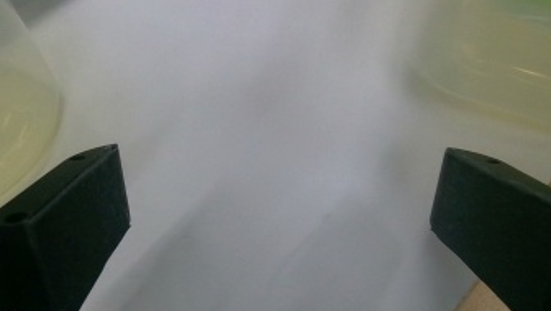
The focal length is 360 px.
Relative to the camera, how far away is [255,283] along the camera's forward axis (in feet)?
0.36

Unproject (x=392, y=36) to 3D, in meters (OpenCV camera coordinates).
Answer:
(0.049, -0.050, 0.154)

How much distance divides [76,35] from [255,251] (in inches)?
5.18

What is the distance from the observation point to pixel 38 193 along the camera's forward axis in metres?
0.07

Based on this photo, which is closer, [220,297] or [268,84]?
[220,297]

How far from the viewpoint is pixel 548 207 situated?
6.6 centimetres

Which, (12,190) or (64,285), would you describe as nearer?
(64,285)

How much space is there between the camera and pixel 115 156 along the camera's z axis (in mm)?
89

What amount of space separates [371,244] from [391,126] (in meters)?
0.04

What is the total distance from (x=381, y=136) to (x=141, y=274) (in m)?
0.10

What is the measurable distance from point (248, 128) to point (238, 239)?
43 millimetres

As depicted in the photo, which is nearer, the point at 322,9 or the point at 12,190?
the point at 12,190

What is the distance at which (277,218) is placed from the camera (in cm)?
11.9

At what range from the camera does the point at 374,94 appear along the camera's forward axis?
0.462 ft

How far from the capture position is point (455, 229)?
0.09 metres

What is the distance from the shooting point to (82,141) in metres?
0.14

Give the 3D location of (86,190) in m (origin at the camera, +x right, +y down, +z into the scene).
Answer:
(-0.041, 0.008, 0.074)

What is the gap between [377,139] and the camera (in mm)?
132

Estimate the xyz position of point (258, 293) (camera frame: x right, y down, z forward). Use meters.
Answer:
(-0.005, 0.043, 0.108)

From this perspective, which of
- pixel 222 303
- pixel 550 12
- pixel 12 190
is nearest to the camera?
pixel 222 303

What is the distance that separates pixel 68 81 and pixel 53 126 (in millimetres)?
23

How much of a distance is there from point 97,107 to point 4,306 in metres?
0.10

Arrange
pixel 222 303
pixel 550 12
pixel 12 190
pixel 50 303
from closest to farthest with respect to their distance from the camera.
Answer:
pixel 50 303, pixel 222 303, pixel 12 190, pixel 550 12
